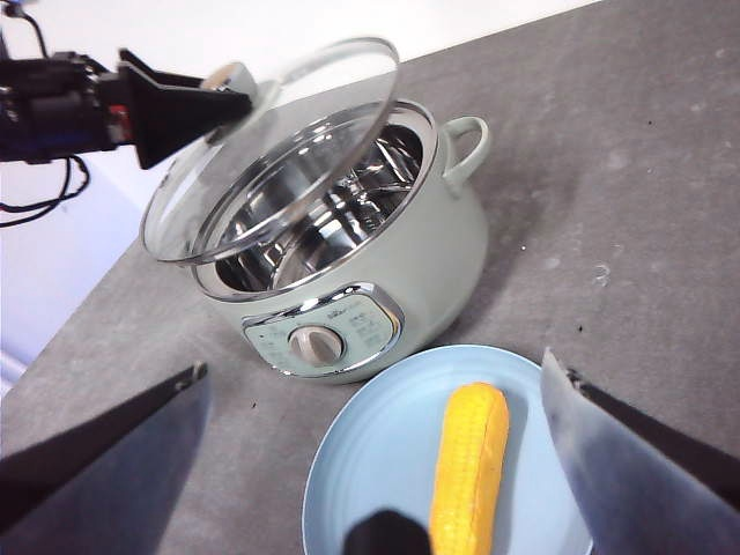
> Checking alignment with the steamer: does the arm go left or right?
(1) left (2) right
(2) right
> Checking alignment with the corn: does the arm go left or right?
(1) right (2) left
(1) right
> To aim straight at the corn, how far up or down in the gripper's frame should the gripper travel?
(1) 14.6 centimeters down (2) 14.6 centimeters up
(1) 14.6 centimeters down
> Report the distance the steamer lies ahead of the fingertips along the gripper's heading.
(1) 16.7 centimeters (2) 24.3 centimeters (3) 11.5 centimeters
(2) 24.3 centimeters
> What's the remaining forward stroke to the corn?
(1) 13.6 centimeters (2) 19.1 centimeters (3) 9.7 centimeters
(1) 13.6 centimeters
